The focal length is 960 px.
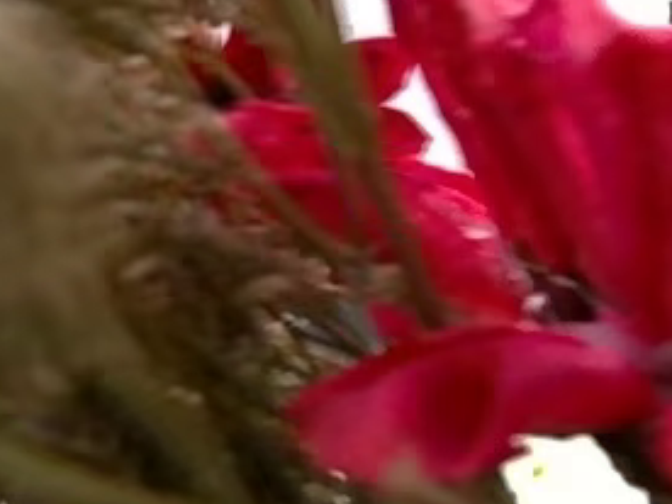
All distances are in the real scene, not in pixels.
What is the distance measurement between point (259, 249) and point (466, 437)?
2.4cm

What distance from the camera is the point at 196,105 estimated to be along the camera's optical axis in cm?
8.0

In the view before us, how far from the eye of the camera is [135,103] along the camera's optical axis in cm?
7.8

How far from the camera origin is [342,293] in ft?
0.279

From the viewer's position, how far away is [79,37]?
76 mm

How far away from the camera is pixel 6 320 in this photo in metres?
0.074

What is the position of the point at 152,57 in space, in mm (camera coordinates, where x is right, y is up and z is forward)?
(-16, 16, 79)

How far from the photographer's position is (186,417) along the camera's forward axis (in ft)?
0.267

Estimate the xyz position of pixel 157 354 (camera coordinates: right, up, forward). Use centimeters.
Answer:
(-1.5, -0.9, 8.1)

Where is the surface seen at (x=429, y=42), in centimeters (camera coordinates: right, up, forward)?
(0.8, 1.7, 7.8)

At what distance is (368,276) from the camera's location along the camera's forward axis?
0.084 m

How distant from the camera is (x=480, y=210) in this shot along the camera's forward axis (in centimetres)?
8.6

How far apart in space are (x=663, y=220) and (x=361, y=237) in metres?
0.024

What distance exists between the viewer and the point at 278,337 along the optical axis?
8.5 centimetres

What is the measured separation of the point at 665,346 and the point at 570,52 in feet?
0.076

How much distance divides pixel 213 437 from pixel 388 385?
0.020 m
